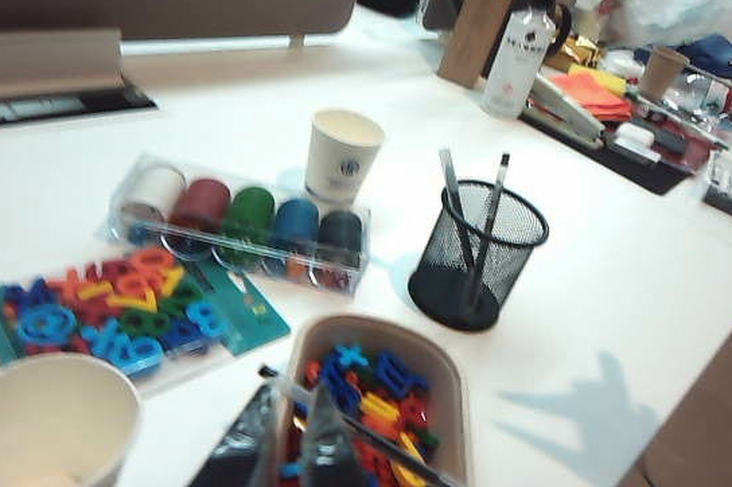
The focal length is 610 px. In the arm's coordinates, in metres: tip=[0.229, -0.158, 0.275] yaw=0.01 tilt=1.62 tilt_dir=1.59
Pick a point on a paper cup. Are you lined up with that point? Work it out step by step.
Paper cup: pixel (51, 423)
Where the gripper would land, going straight down: below the image
Gap right in the image ≈ -0.103 m
Gap up in the image ≈ 0.142 m
Image right, in the arm's axes = (cos(yaw), sin(yaw)) = (cos(0.01), sin(0.01)) = (1.000, 0.010)
Image up, in the arm's axes = (-sin(yaw), cos(yaw)) = (-0.010, 1.000)
Move = gap right · image right + gap up · image up = -0.103 · (1.000, 0.010) + 0.142 · (-0.010, 1.000) = (-0.104, 0.141) m
Target = tip + move = (0.229, -0.158) + (-0.104, 0.141) = (0.125, -0.017) m
Length of the move = √((-0.104)² + 0.141²) = 0.175 m
Lined up (within 0.02 m)? 0.175 ≥ 0.02, so no
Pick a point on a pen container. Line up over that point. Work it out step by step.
Pen container: pixel (464, 277)
Where the gripper would land, going straight down: below the image
Gap right in the image ≈ 0.137 m
Gap up in the image ≈ 0.331 m
Image right, in the arm's axes = (cos(yaw), sin(yaw)) = (cos(0.01), sin(0.01)) = (1.000, 0.010)
Image up, in the arm's axes = (-sin(yaw), cos(yaw)) = (-0.010, 1.000)
Move = gap right · image right + gap up · image up = 0.137 · (1.000, 0.010) + 0.331 · (-0.010, 1.000) = (0.134, 0.332) m
Target = tip + move = (0.229, -0.158) + (0.134, 0.332) = (0.363, 0.174) m
Length of the move = √(0.134² + 0.332²) = 0.358 m
Lined up to begin with (within 0.02 m)? 0.358 ≥ 0.02, so no
